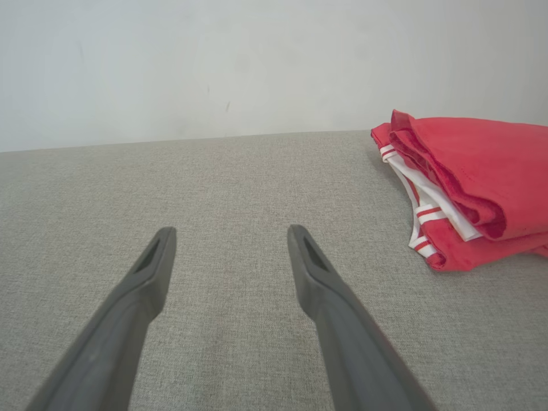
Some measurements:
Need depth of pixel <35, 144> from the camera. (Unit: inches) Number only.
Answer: 23.9
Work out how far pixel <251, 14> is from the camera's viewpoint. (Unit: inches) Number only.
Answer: 18.8
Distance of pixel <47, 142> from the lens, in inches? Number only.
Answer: 23.8
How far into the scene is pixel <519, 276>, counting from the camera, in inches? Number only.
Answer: 8.0
